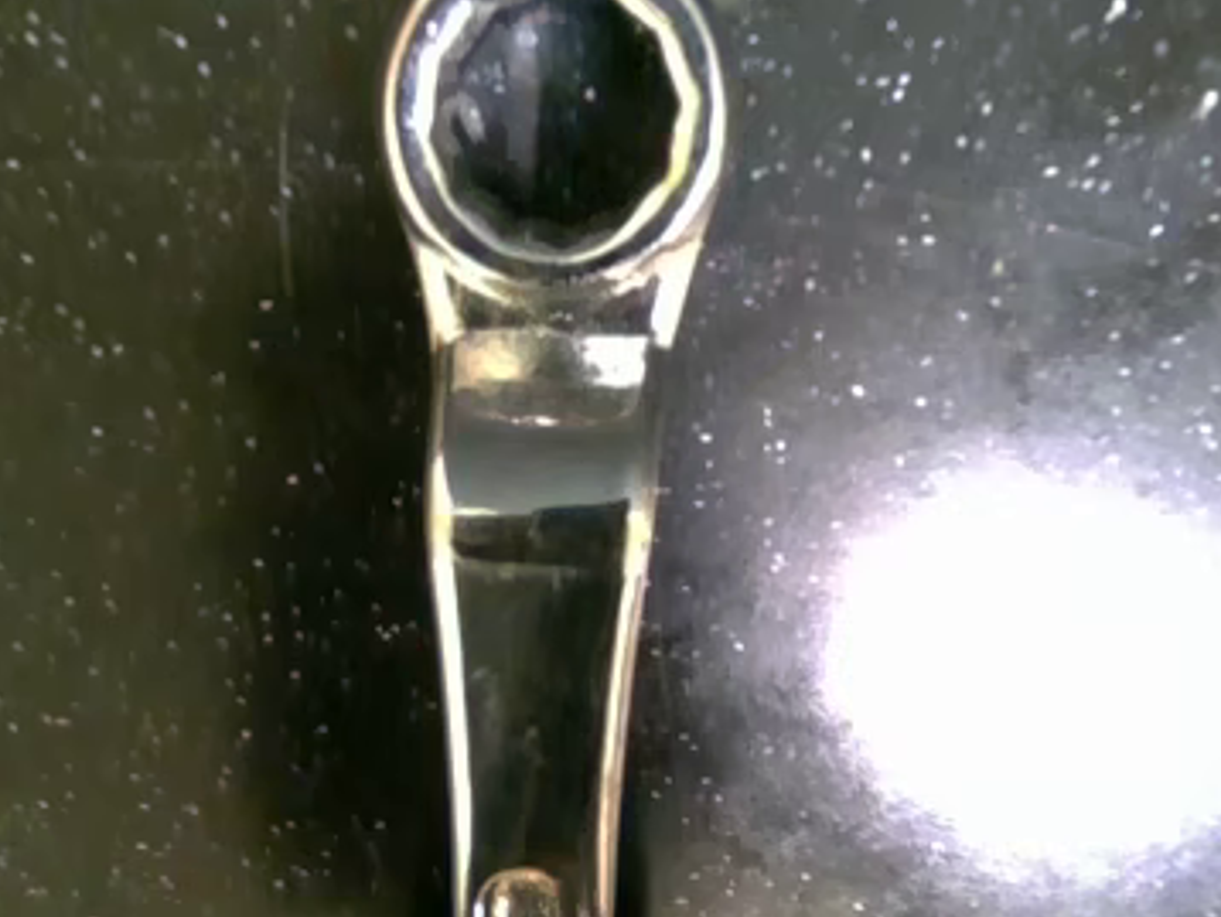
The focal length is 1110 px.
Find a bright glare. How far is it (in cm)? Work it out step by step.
Location: (1058, 683)
Endpoints: (1010, 860), (1103, 490)
Size in pixels = sqrt((1103 - 1010)^2 + (860 - 490)^2) = 382 px
Actual size ≈ 3.2 cm
Distance = focal length * actual size / size in pixels = 1110 * 3.2 / 382 = 9.3 cm
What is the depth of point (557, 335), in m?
0.075
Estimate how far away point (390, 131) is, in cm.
7.5
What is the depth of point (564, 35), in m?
0.074
